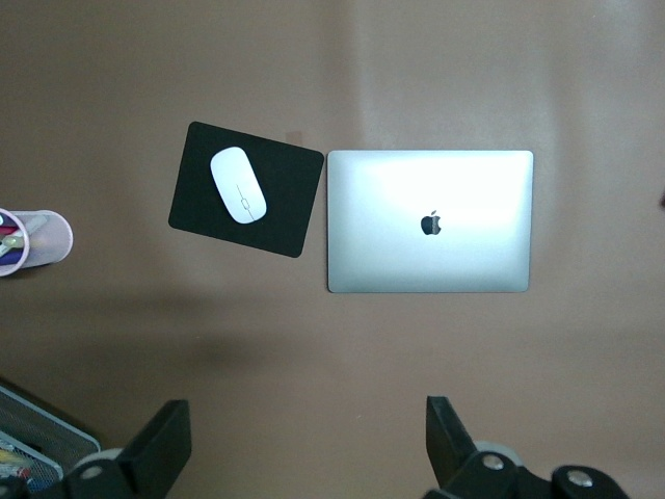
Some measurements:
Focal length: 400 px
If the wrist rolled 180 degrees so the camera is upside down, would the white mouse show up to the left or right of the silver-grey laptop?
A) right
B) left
A) right
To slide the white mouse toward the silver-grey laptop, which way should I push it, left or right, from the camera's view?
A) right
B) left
A) right
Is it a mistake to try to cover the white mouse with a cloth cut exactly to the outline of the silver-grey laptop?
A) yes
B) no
B) no
